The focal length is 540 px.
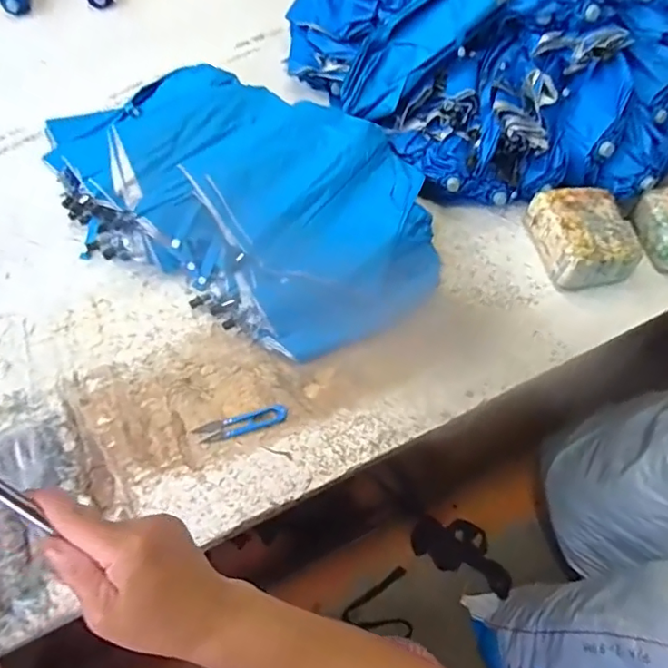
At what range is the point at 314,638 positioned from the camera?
0.338m

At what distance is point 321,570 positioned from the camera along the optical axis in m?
1.253

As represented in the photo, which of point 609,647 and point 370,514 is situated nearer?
point 609,647

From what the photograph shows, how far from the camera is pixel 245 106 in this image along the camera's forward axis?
843 mm

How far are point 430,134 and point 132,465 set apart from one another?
661 millimetres

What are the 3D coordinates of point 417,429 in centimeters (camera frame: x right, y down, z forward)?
(10.8, 12.4, 67.6)

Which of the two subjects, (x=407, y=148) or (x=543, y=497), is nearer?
(x=407, y=148)

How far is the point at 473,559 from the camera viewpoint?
1.280 meters

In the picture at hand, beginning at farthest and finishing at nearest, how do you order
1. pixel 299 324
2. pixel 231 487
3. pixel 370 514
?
pixel 370 514 → pixel 299 324 → pixel 231 487

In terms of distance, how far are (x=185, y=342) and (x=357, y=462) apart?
0.290m

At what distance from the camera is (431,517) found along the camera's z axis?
1329 mm

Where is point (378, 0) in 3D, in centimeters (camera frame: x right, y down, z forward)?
(7.4, -53.8, 90.3)

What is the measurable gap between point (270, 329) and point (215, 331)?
8.3 centimetres

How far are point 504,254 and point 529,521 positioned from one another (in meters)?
0.816

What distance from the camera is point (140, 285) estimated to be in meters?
0.805

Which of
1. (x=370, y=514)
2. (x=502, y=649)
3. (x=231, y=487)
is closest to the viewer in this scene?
(x=231, y=487)

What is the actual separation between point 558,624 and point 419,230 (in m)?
0.767

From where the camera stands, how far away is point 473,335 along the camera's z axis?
0.740 metres

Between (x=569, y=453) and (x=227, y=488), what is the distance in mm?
862

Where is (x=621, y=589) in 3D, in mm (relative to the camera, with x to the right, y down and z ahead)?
(512, 456, 900)

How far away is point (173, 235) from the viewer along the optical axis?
783 mm

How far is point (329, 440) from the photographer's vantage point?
26.52 inches

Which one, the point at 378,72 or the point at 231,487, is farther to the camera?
the point at 378,72
